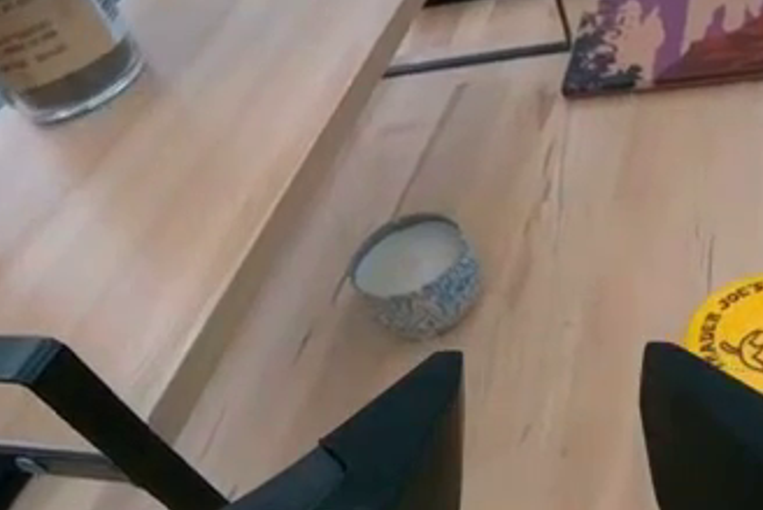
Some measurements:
Q: lateral offset of the plank at <217, 87> from the end effector's fingertips. Round it.

left: 0.12 meters

How far in the gripper's pointing direction does the plank at <217, 87> lie beyond the fingertips? Round it.

around 0.20 meters

Camera frame question: should the TCP go up or down to point at the plank at <217, 87>?

up

